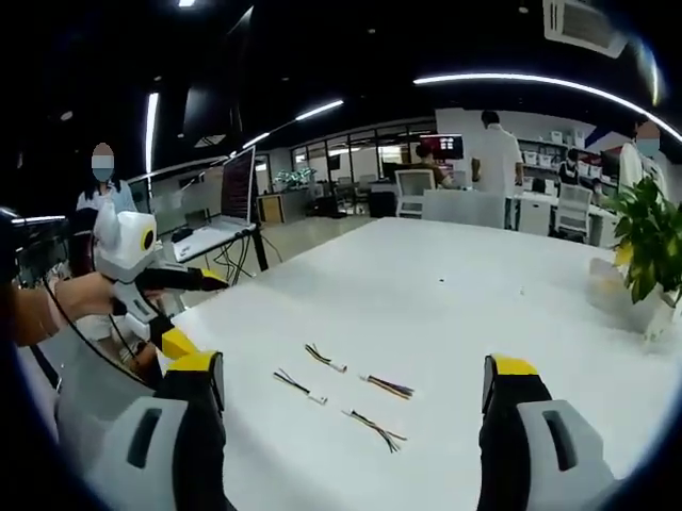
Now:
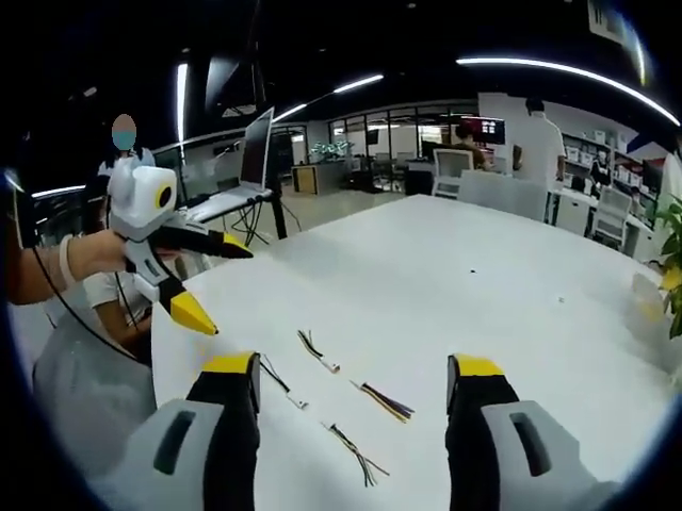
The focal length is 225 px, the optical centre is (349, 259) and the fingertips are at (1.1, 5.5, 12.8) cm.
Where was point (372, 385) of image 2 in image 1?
[375, 376]
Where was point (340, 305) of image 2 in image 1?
[334, 319]
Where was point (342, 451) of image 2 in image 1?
[365, 430]
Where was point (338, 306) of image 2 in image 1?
[333, 320]
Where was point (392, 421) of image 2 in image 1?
[398, 400]
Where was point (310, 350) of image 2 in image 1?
[319, 358]
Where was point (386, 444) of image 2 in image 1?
[399, 418]
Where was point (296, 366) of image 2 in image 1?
[311, 372]
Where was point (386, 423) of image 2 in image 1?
[394, 402]
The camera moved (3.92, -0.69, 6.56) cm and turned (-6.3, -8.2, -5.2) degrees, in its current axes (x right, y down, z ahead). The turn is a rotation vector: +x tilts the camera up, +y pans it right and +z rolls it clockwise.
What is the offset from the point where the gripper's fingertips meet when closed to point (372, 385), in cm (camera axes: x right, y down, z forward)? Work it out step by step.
Same point in image 1: (375, 376)
Lens distortion: large, but it mostly cancels out here
Corrected for the turn = (375, 376) rotated by (6.3, 8.2, 5.2) degrees = (397, 352)
Shift in y = 352 - 385 = -33 px
Pixels from centre = 352 - 259 = 93 px
Depth = (focal length · move down - pixels from centre · move ahead) / shift = (225 · (-0.69) - 93 · 6.56) / (-33) = (-155.25 - 610.08) / (-33) = -765.33 / (-33) = 23.2 cm
Right of the camera ≈ 2.7 cm
Down from the camera ≈ 14.7 cm
Offset = (right, down, depth) - fingertips = (2.7, 14.7, 23.2) - (1.1, 5.5, 12.8) = (1.6, 9.2, 10.4) cm
Between the fingers? no
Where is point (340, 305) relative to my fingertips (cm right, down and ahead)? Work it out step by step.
Same point in image 1: (334, 319)
Lens distortion: small
Corrected for the turn = (334, 319) rotated by (6.3, 8.2, 5.2) degrees = (362, 293)
Shift in x = 362 - 340 = 22 px
Pixels from centre = 362 - 349 = 13 px
Depth = (focal length · move right - pixels from centre · move ahead) / shift = (225 · 3.92 - 13 · 6.56) / 22 = (882 - 85.28) / 22 = 796.72 / 22 = 36.2 cm
Right of the camera = (x - centre x) · depth / focal length = (340 - 349) · 36.2 / 225 = -1.4 cm
Down from the camera = (y - centre y) · depth / focal length = (305 - 259) · 36.2 / 225 = 7.4 cm
Offset = (right, down, depth) - fingertips = (-1.4, 7.4, 36.2) - (1.1, 5.5, 12.8) = (-2.5, 1.9, 23.4) cm
Between the fingers? no
